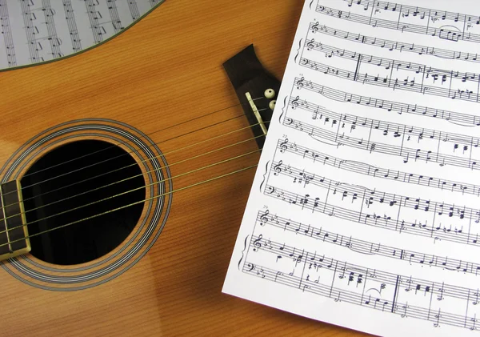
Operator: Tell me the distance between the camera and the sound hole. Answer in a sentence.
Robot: From the look of it, the sound hole is 49.9 cm from the camera.
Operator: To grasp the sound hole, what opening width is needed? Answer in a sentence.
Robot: To grasp the sound hole, the gripper must open about 10.0 cm.
